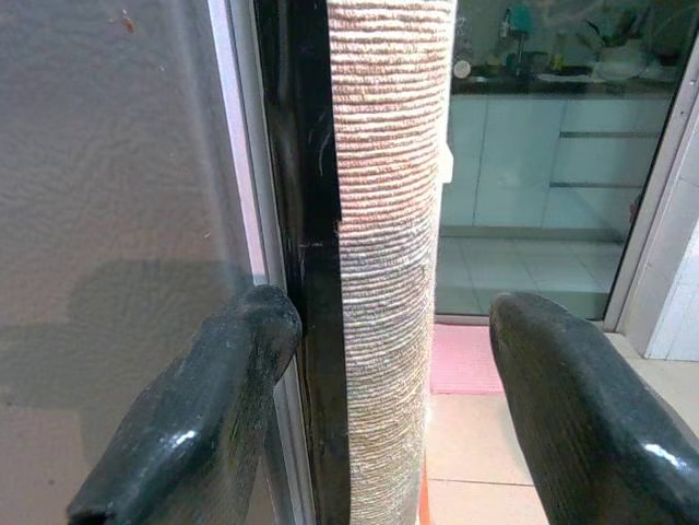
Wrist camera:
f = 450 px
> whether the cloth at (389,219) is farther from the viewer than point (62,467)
No.
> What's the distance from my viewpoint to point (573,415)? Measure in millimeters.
The depth is 64 millimeters.
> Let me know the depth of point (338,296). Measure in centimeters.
9.7 centimeters, roughly.
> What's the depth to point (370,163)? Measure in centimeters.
It's roughly 8.6 centimeters from the lens.
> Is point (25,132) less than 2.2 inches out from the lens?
No.
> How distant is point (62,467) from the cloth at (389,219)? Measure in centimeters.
Estimated: 13.3 centimeters.
